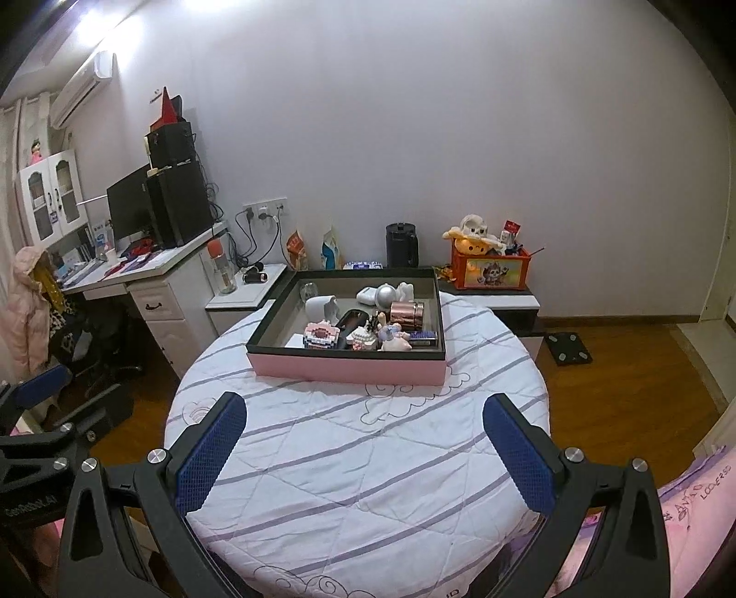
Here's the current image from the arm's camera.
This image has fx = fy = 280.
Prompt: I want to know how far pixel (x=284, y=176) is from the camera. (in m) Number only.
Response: 1.181

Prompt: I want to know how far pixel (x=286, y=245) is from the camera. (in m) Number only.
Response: 1.378

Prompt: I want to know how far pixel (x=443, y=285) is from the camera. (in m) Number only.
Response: 1.178

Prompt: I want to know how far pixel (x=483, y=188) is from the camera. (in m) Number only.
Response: 1.105

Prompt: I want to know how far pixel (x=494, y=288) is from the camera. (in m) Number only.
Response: 1.119

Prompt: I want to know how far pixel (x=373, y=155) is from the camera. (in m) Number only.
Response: 1.093

